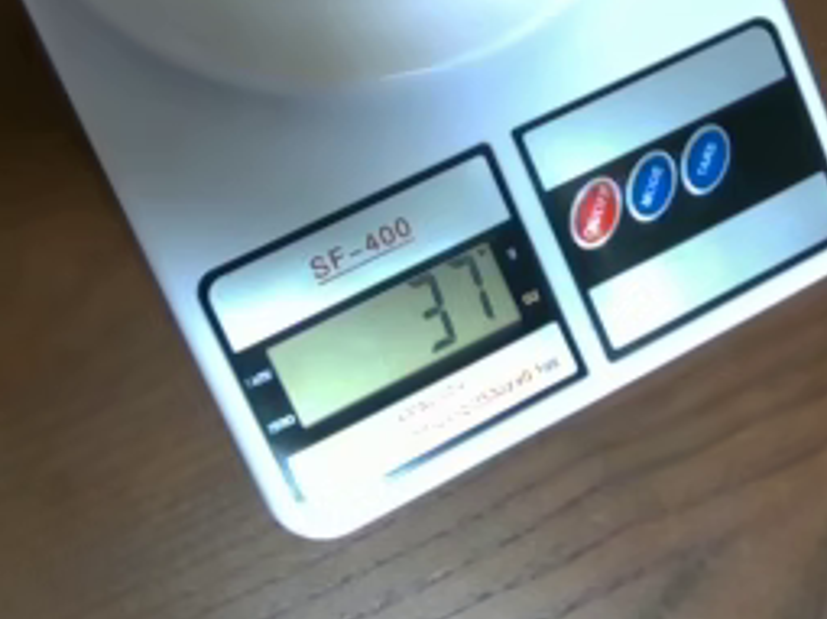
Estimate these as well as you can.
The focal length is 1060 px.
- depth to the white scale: 22.5 centimetres
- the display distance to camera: 22.6 centimetres
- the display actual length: 5.1 centimetres
